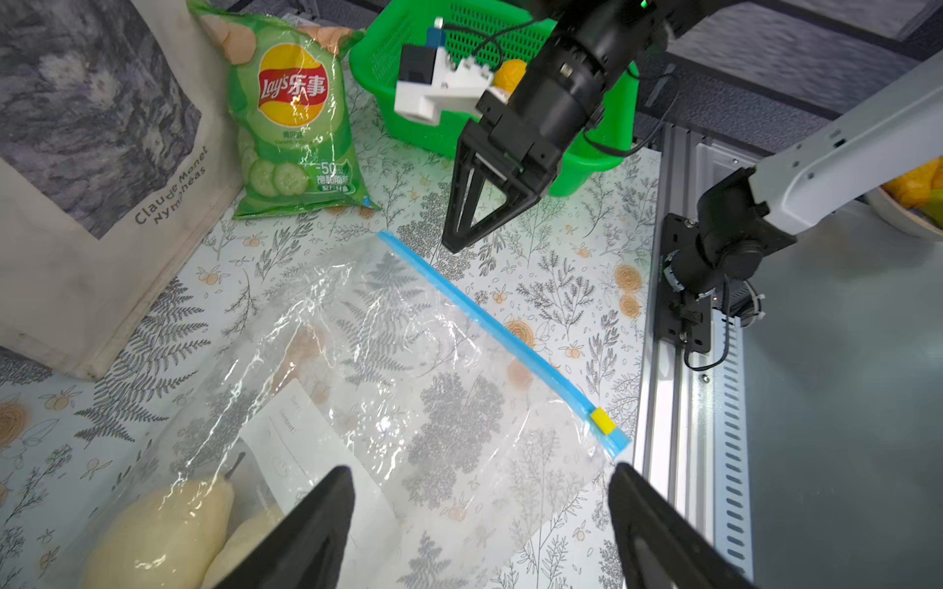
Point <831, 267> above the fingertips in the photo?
Yes.
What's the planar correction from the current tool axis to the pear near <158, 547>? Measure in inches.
You'd move 8.5 inches left and 6.2 inches down.
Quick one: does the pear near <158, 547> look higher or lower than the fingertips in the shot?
In the shot, the pear near <158, 547> appears lower than the fingertips.
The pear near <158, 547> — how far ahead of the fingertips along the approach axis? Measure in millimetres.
66 millimetres ahead.
